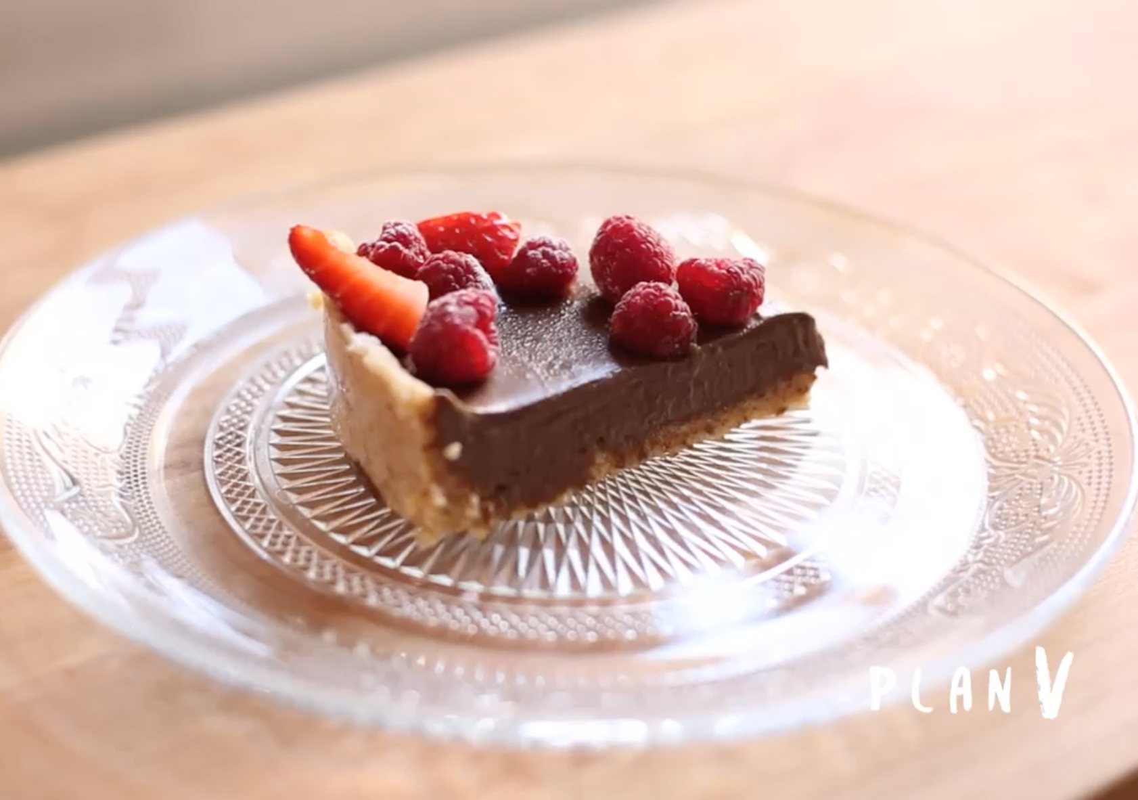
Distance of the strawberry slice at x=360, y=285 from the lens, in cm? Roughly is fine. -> 43 cm
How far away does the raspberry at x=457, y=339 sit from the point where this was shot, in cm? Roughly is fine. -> 42 cm
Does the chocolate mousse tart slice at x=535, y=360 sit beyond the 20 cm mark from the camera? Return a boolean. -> True
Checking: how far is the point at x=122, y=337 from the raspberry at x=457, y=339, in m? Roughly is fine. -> 0.09 m
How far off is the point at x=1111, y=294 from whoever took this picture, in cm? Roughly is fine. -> 51 cm
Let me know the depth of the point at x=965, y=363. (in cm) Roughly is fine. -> 47 cm
